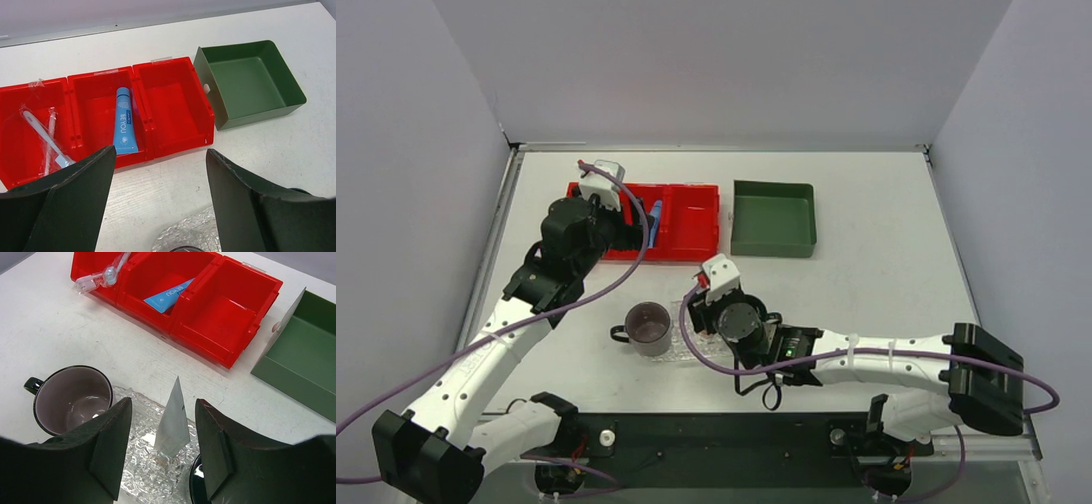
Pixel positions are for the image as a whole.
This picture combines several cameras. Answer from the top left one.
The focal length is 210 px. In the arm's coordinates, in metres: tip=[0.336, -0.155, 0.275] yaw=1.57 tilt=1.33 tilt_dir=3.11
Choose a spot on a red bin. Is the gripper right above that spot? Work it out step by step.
Red bin: pixel (173, 141)
Going straight down, the gripper lands at: (147, 196)
Gap right in the picture ≈ 0.041 m
Gap up in the picture ≈ 0.093 m
Picture right, in the arm's axes = (cos(yaw), sin(yaw)) = (cos(1.57), sin(1.57)) = (0.001, 1.000)
Picture up, in the arm's axes = (-sin(yaw), cos(yaw)) = (-1.000, 0.001)
Move = gap right × picture right + gap up × picture up = 0.041 × (0.001, 1.000) + 0.093 × (-1.000, 0.001) = (-0.093, 0.041) m
Target = tip + move = (0.336, -0.155) + (-0.093, 0.041) = (0.243, -0.114) m
Distance to move = √((-0.093)² + 0.041²) = 0.102 m
Lined up (within 0.02 m)? 0.102 ≥ 0.02, so no
